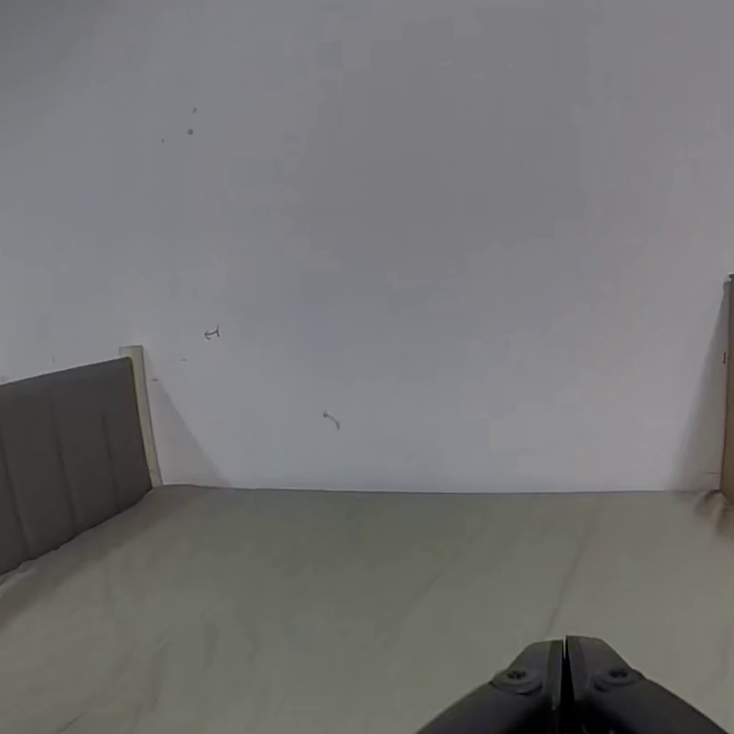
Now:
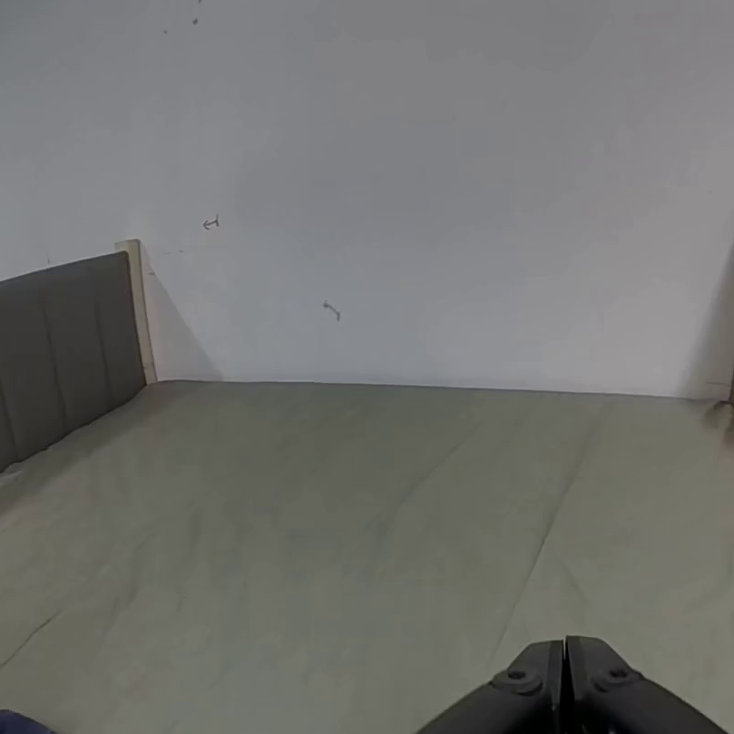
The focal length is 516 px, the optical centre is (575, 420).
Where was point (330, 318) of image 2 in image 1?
[330, 428]
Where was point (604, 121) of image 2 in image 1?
[582, 229]
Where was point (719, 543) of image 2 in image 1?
[712, 635]
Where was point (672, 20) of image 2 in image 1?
[641, 125]
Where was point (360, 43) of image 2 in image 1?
[348, 159]
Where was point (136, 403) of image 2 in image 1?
[143, 506]
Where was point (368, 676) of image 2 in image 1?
out of view
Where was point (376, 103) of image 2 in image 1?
[366, 219]
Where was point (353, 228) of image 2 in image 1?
[349, 341]
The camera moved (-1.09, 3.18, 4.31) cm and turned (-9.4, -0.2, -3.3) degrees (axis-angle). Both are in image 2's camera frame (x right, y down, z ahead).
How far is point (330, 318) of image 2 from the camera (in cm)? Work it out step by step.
Same point in image 1: (330, 428)
Lens distortion: too large to triangulate
Estimated depth ≈ 108.6 cm
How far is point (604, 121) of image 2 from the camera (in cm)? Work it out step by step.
Same point in image 1: (582, 229)
Lens distortion: too large to triangulate
Estimated depth ≈ 94.5 cm
